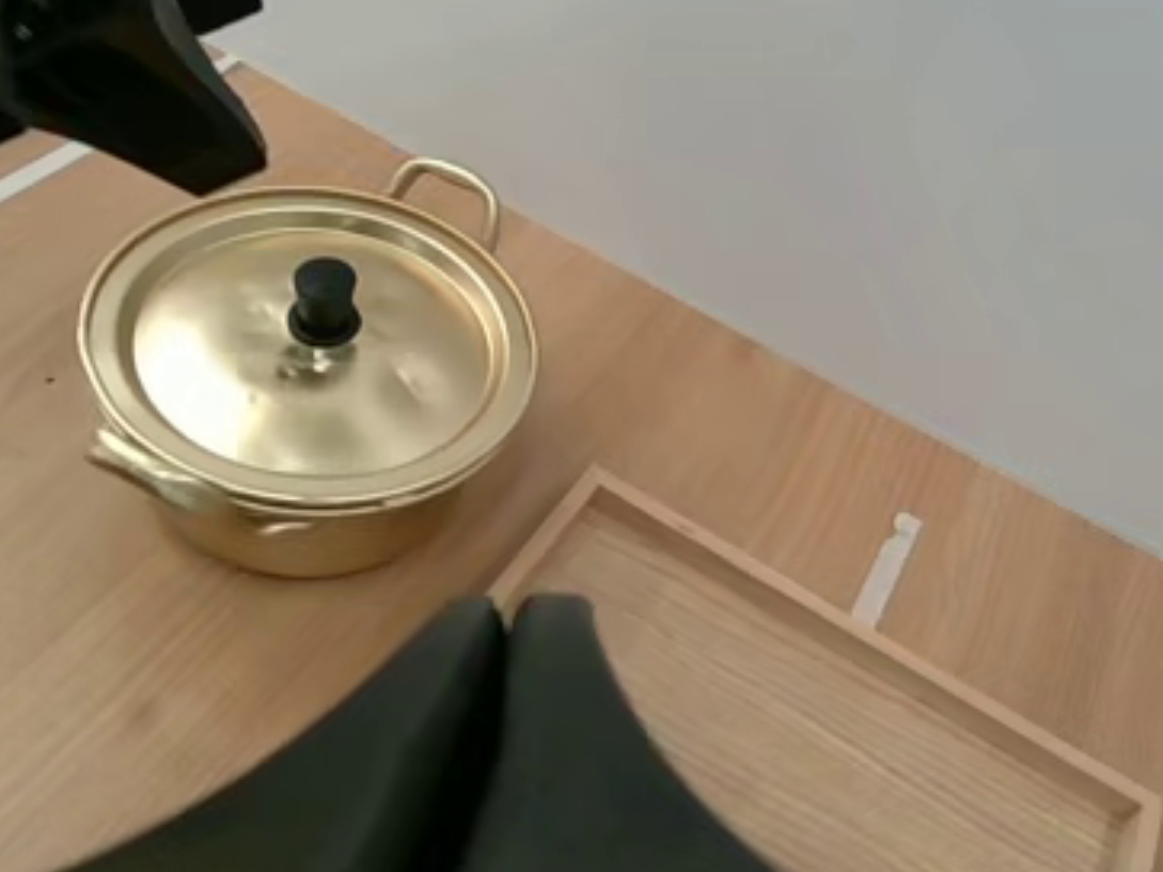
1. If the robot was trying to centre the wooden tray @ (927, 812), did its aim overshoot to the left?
yes
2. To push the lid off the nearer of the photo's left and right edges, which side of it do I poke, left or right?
right
